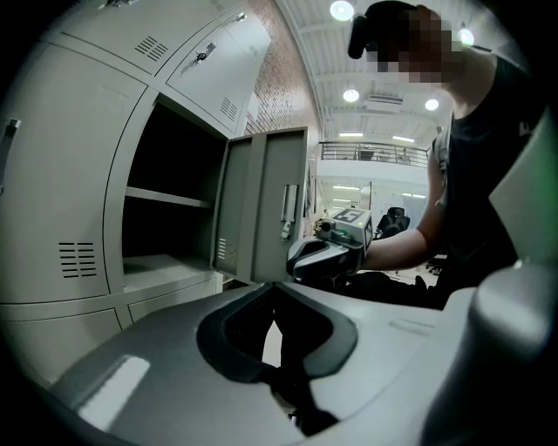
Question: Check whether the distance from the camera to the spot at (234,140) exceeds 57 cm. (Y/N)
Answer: N.

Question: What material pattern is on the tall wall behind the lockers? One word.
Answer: Brick

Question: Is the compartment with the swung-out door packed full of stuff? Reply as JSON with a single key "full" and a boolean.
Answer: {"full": false}

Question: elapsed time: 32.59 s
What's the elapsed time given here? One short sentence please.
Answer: The elapsed time is 32.59 s.

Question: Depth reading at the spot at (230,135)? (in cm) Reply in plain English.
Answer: The distance between the lens and the spot at (230,135) is 37.8 cm.

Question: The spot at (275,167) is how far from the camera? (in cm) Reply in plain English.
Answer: The z-distance from the camera to the spot at (275,167) is 32.2 cm.

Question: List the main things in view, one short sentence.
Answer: There are grey metal lockers with one door open, a person in dark clothes and headgear holding a device, a black gripper, ceiling lights and a railed upper level.

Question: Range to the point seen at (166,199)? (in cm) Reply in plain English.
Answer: The point seen at (166,199) appears at a camera distance of 25.3 cm.

